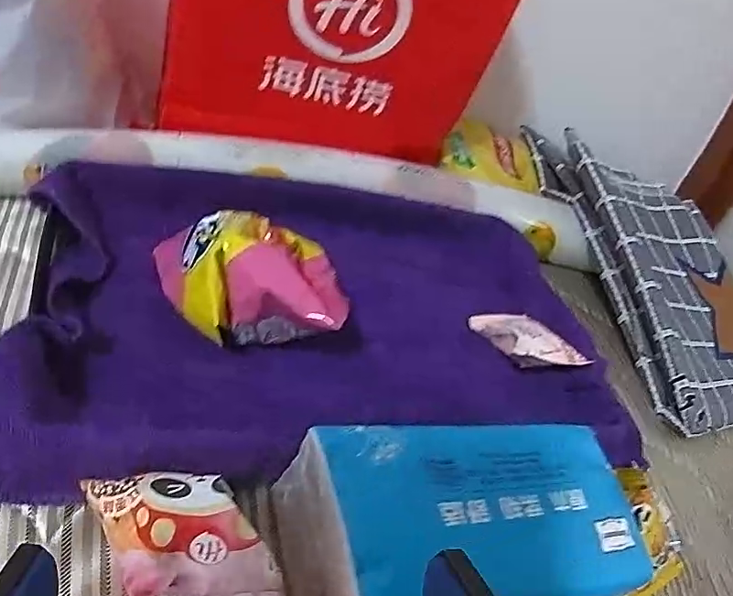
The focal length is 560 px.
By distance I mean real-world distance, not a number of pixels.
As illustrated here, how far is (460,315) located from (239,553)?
25.8 cm

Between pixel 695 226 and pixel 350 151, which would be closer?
pixel 350 151

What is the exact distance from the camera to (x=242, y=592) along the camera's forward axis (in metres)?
0.149

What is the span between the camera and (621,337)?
48.1 centimetres

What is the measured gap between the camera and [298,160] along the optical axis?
380mm

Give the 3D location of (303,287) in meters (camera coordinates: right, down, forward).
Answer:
(-0.028, -0.005, 0.254)

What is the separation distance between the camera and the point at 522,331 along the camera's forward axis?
35.5cm

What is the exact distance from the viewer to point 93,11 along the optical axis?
31.9cm

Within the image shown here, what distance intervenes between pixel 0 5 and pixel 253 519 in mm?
321

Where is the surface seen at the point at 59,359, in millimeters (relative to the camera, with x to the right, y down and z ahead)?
(-132, 24, 219)

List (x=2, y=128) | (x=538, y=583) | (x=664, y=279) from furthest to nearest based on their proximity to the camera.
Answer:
(x=664, y=279) → (x=2, y=128) → (x=538, y=583)

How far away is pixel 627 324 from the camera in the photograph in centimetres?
45.6

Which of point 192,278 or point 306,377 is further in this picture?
point 306,377

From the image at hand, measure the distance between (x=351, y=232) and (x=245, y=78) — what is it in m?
0.135

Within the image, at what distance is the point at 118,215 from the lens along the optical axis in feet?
1.069

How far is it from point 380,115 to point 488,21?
0.114 m

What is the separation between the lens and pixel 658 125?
636 mm

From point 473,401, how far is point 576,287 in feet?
0.803

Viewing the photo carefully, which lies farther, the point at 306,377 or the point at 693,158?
the point at 693,158

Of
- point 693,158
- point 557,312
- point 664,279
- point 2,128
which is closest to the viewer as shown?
point 2,128

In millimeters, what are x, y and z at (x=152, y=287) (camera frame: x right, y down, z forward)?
(-117, -8, 296)

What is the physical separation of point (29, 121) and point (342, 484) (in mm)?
307

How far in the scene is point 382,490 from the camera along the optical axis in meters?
0.188
